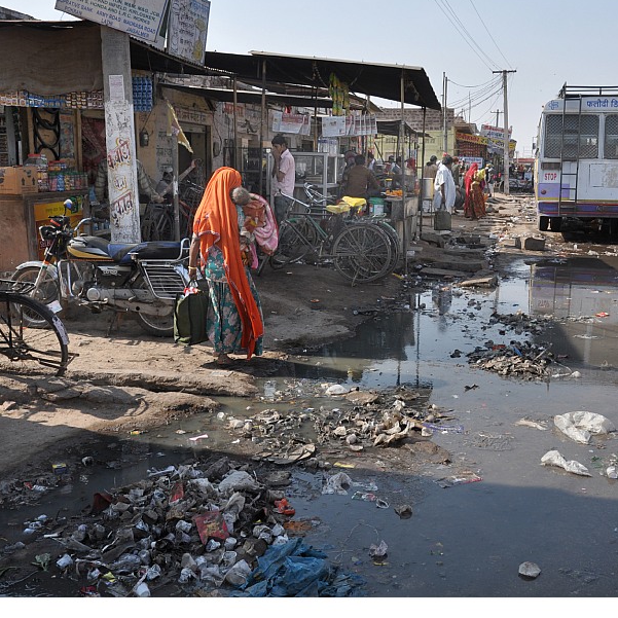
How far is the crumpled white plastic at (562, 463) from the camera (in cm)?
425.8
